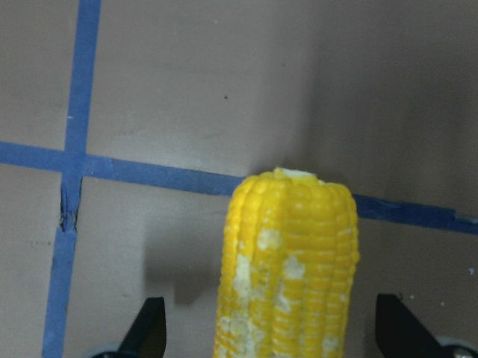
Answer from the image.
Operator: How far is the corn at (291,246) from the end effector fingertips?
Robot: roughly 2.4 in
